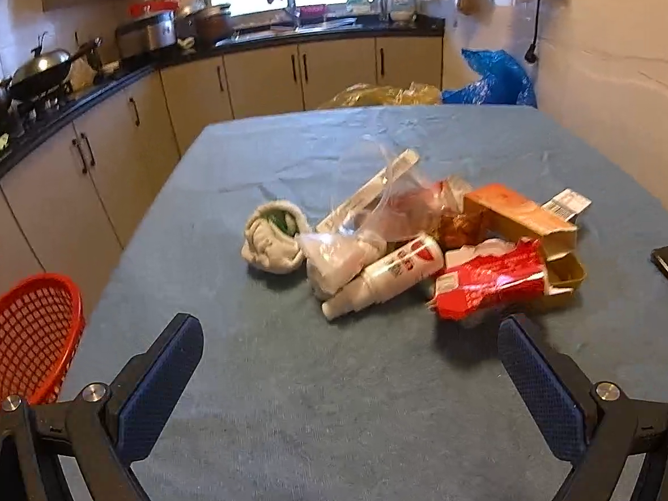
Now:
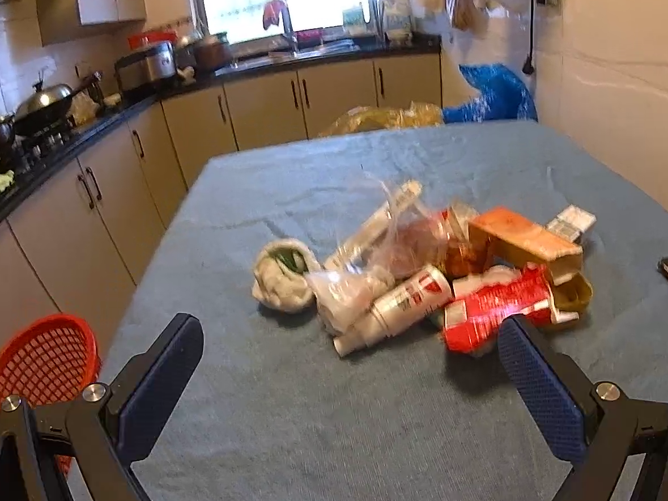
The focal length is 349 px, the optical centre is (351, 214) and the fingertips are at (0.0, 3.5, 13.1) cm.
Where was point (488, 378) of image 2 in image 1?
[478, 351]
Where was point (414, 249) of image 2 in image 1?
[408, 216]
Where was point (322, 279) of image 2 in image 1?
[313, 241]
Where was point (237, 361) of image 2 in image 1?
[223, 324]
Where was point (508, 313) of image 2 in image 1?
[500, 285]
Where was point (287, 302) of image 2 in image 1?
[276, 263]
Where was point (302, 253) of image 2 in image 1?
[295, 214]
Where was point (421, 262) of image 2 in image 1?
[414, 229]
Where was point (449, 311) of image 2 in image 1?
[440, 280]
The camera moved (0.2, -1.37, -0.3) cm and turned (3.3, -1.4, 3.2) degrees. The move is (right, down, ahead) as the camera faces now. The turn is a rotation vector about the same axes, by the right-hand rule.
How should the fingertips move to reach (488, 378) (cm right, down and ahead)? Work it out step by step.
In image 1: (478, 351)
Lens distortion: too large to triangulate
Depth ≈ 21.7 cm
Right of the camera ≈ 9.9 cm
Down from the camera ≈ 11.8 cm
Offset = (right, down, depth) - fingertips = (9.9, 11.8, 21.7) - (0.0, 3.5, 13.1) = (9.9, 8.3, 8.6) cm
Between the fingers? no
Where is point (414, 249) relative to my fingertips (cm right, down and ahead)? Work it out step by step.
In image 1: (408, 216)
Lens distortion: too large to triangulate
Depth ≈ 28.7 cm
Right of the camera = (x - centre x) · depth / focal length = (414 - 351) · 28.7 / 349 = 5.2 cm
Down from the camera = (y - centre y) · depth / focal length = (249 - 214) · 28.7 / 349 = 2.9 cm
Offset = (right, down, depth) - fingertips = (5.2, 2.9, 28.7) - (0.0, 3.5, 13.1) = (5.2, -0.6, 15.6) cm
Between the fingers? no
